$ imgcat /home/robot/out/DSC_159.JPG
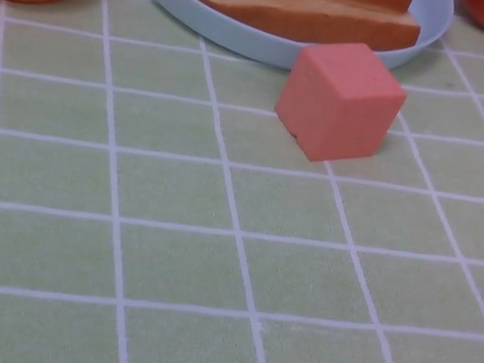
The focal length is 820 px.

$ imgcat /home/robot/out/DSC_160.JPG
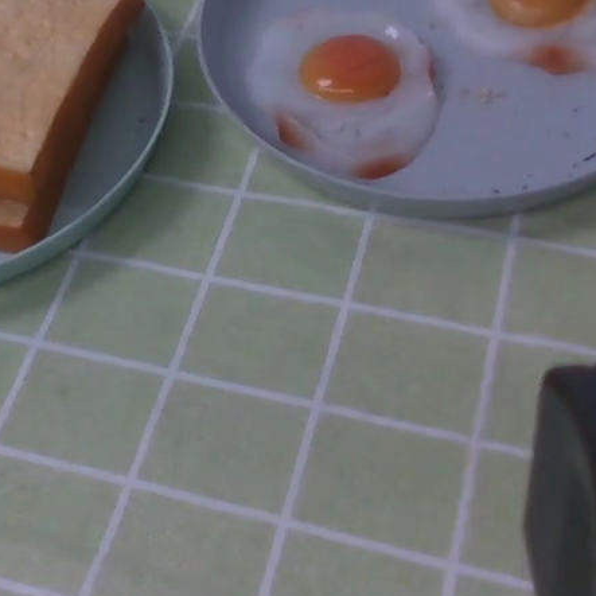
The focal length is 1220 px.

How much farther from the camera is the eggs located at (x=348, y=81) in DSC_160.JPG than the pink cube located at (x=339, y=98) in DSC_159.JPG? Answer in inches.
5.0 inches
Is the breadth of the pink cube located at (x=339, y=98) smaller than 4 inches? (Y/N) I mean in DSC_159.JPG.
Y
